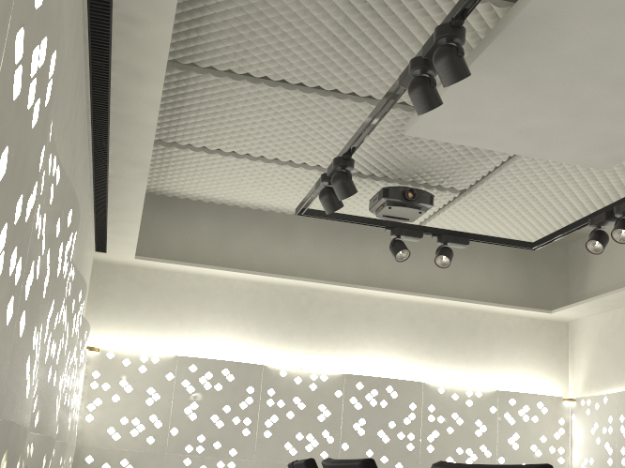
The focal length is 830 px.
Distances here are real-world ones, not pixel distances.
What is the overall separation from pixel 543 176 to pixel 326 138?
133cm

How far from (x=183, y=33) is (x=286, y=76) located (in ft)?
1.79

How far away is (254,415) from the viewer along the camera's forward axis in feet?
18.7

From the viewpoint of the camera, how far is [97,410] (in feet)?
18.0

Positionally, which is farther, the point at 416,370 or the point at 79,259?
the point at 416,370

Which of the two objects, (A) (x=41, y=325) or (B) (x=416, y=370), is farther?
(B) (x=416, y=370)

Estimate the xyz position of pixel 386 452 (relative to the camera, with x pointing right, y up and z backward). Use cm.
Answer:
(52, -155, -588)

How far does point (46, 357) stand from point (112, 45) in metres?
1.05

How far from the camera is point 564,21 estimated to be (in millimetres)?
2650

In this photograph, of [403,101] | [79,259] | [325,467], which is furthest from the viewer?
[403,101]

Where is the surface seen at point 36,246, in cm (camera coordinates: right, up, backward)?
(-56, -2, -168)

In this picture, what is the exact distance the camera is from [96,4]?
99.9 inches

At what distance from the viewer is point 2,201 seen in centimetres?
119

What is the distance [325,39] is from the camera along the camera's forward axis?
3.58 metres

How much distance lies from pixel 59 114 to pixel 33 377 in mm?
809

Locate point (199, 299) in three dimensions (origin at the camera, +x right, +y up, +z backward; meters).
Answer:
(-0.81, -0.47, -5.97)

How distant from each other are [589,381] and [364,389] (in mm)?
1728

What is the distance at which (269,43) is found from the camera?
11.9ft

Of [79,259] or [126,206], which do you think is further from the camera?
[126,206]

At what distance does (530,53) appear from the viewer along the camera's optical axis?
2864 millimetres

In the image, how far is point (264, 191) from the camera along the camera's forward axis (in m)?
5.60

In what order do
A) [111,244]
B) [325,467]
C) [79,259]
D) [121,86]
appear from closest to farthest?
[325,467] → [121,86] → [79,259] → [111,244]

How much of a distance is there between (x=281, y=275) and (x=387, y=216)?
3.70ft
